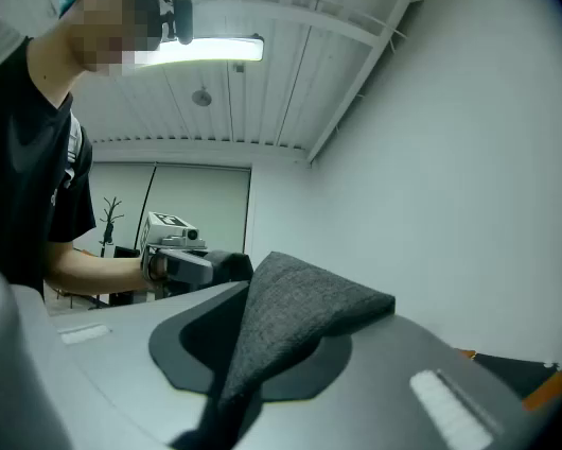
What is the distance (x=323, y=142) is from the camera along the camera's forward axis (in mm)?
2107

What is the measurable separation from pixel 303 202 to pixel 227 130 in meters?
1.63

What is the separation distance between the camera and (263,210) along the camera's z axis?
2.33m

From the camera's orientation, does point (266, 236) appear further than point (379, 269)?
Yes

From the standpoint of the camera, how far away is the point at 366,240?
1.44 m

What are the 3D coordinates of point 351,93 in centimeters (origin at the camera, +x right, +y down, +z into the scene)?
(79.0, -133.4, 131.3)

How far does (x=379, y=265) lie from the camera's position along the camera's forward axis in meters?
1.27

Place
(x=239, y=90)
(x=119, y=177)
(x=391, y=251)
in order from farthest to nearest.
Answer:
(x=119, y=177) → (x=239, y=90) → (x=391, y=251)

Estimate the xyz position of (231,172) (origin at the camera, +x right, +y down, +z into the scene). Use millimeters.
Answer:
(-809, -865, 2465)

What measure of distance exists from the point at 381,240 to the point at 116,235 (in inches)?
137.87

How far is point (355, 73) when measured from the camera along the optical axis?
3.813ft

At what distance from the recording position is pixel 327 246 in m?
2.05

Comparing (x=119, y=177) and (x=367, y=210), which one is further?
(x=119, y=177)

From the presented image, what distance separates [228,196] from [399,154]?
2210 mm

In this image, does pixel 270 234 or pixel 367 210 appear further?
pixel 270 234

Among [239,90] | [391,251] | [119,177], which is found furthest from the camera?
[119,177]

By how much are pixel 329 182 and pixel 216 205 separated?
168.4 centimetres

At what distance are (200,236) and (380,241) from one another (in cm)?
220.1

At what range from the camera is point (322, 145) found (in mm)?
2321

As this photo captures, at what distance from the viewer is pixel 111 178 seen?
187.5 cm

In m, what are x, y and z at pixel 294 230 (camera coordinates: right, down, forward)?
(0.195, 0.087, 2.372)

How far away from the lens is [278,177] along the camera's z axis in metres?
2.47

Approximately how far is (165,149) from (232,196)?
1.40m
